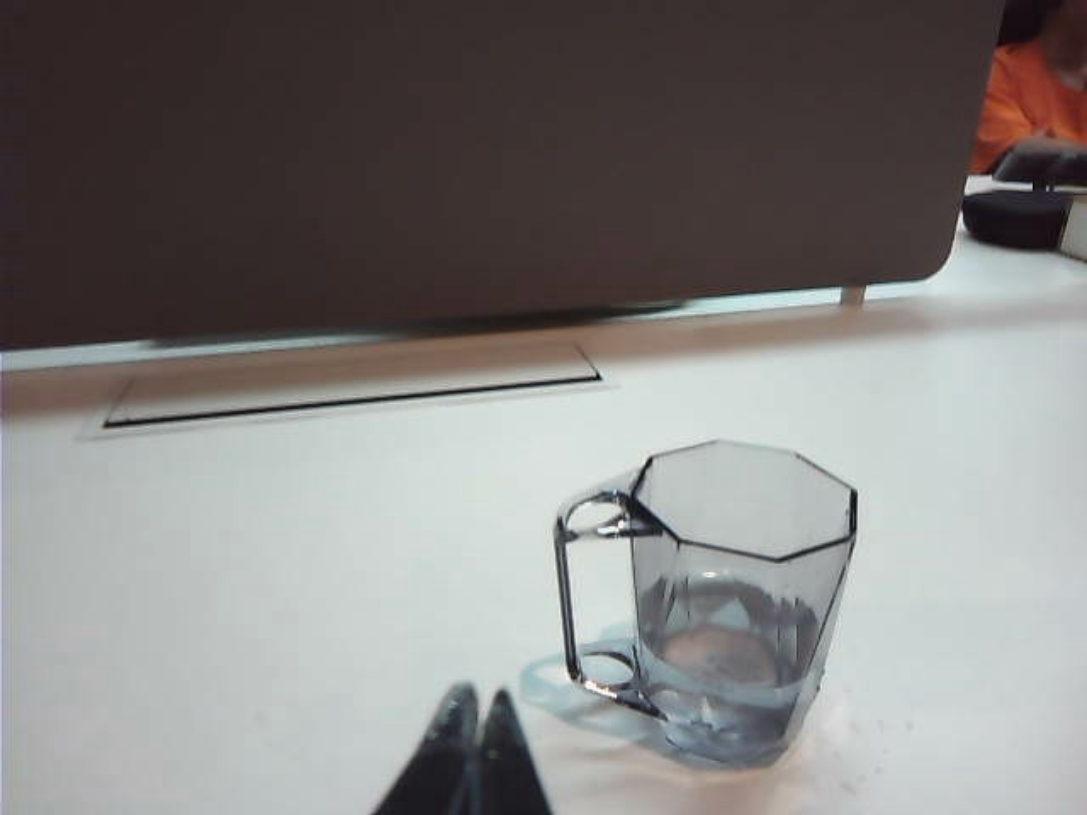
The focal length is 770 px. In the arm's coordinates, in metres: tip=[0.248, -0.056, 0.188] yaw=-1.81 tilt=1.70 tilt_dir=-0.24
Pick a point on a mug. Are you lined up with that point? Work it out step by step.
Mug: at (734, 598)
Spot straight below the gripper: below the image
Error right in the image ≈ 0.063 m
Error up in the image ≈ 0.138 m
Image right, in the arm's axes = (cos(yaw), sin(yaw)) = (cos(-1.81), sin(-1.81)) = (-0.237, -0.972)
Image up, in the arm's axes = (-sin(yaw), cos(yaw)) = (0.972, -0.237)
Move = error right × image right + error up × image up = 0.063 × (-0.237, -0.972) + 0.138 × (0.972, -0.237) = (0.119, -0.094) m
Target = tip + move = (0.248, -0.056) + (0.119, -0.094) = (0.367, -0.150) m
Distance to move = √(0.119² + (-0.094)²) = 0.152 m
Lined up (within 0.02 m)? 0.152 ≥ 0.02, so no
